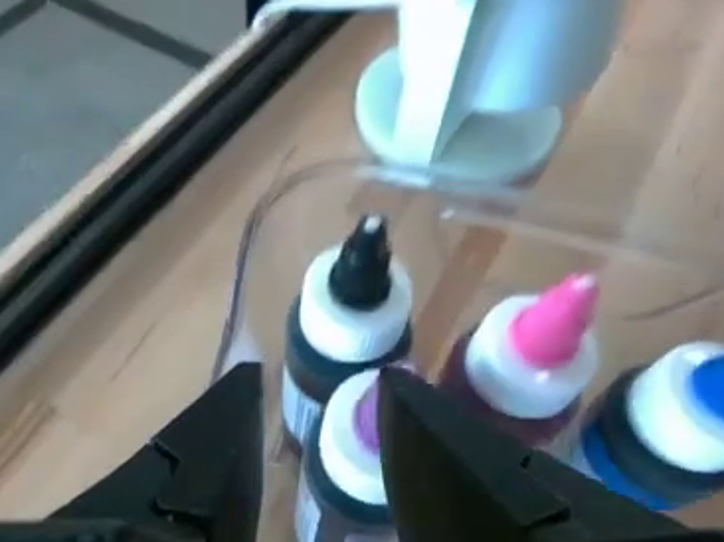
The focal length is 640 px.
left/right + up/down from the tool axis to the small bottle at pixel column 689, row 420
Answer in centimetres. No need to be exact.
Centering the claw on the small bottle at pixel column 689, row 420 means moving it 8 centimetres to the right and 2 centimetres down.

